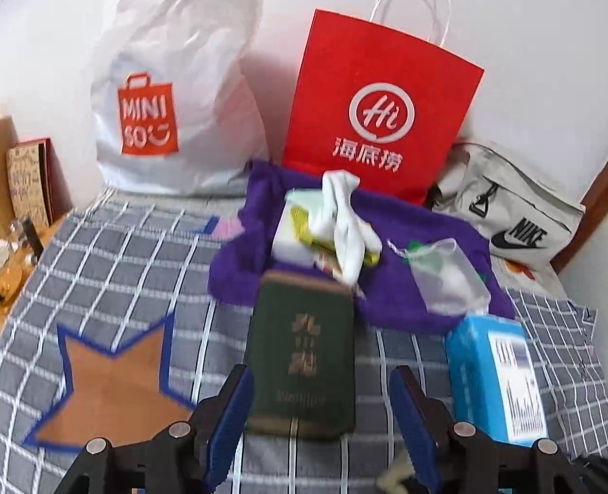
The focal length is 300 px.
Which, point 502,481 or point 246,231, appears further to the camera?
point 246,231

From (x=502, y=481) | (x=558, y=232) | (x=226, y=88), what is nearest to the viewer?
(x=502, y=481)

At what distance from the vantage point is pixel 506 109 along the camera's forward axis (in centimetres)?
42.2

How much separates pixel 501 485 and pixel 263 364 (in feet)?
0.518

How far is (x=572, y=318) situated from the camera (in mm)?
394

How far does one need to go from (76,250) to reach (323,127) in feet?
1.139

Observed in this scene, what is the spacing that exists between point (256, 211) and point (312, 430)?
0.790ft

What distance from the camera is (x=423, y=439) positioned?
6.7cm

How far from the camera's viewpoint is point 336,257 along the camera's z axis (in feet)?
0.963

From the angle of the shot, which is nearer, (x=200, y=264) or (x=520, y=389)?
(x=520, y=389)

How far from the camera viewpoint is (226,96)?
0.291 m

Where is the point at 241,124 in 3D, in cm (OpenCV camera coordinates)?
(-7.7, -15.2, 34.0)

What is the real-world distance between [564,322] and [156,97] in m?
0.710

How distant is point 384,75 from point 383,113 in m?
0.054

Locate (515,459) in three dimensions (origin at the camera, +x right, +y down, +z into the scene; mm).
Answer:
(58, 55, 50)

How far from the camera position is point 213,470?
0.195 feet

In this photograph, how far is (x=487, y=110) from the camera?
433 millimetres

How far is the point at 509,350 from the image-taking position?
0.234 m

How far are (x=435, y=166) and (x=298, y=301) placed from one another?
307 millimetres

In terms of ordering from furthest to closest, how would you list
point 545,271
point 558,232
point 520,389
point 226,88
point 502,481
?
1. point 545,271
2. point 558,232
3. point 226,88
4. point 520,389
5. point 502,481

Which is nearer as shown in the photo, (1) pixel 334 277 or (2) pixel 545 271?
(1) pixel 334 277

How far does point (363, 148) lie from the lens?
1.287 ft

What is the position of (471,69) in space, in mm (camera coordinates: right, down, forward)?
(209, -244, 296)
